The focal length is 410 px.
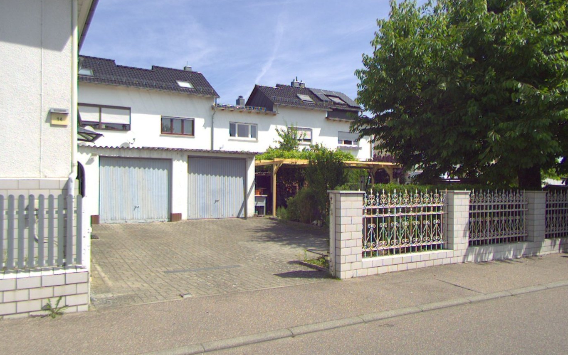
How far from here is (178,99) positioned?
28.5 m

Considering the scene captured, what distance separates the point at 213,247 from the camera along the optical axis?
938 centimetres

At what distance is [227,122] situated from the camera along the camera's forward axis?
30.6 metres

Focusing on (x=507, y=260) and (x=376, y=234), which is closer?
(x=376, y=234)

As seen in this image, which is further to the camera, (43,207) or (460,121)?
(460,121)

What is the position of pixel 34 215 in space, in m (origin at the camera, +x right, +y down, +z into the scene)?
(-2.83, 0.41, 4.45)

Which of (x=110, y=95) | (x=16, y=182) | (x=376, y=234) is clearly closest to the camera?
(x=16, y=182)

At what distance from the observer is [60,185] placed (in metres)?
5.43

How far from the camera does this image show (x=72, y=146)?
18.5 feet

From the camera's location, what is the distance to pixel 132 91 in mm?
26790

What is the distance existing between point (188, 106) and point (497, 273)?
2474 centimetres

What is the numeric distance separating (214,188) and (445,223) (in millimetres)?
9181

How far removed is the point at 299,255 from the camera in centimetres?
831

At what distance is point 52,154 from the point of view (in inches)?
215

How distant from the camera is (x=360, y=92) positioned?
471 inches

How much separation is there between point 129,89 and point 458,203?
23.5 metres

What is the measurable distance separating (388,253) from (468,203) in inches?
101

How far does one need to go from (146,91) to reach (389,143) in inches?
746

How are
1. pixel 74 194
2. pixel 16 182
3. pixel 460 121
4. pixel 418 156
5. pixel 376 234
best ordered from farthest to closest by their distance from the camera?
pixel 418 156
pixel 460 121
pixel 376 234
pixel 16 182
pixel 74 194

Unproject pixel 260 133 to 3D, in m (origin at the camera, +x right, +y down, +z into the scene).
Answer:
(-1.88, -3.29, 32.03)

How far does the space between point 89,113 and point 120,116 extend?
6.42 ft

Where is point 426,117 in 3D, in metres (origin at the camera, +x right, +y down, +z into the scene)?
(3.57, -1.46, 10.62)

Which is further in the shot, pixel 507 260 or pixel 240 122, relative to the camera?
pixel 240 122
